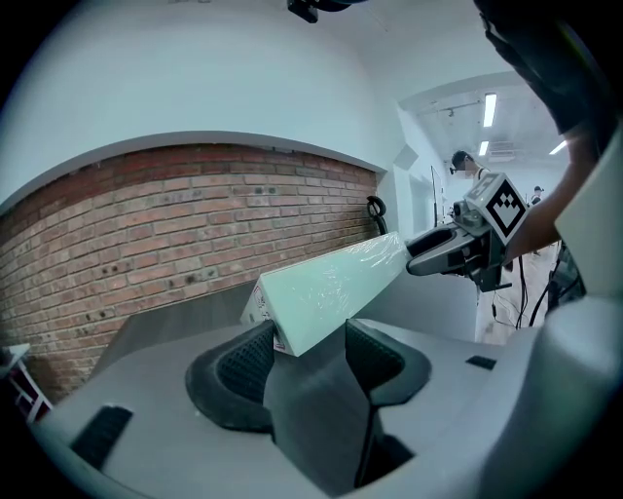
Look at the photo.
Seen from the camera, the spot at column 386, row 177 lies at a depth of 120.8 cm.
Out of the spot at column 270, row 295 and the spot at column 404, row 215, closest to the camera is the spot at column 270, row 295.
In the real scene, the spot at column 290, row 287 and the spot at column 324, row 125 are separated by 98.1 cm, point to point.
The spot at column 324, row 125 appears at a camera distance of 71.8 cm.
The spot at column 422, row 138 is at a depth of 202.1 cm.
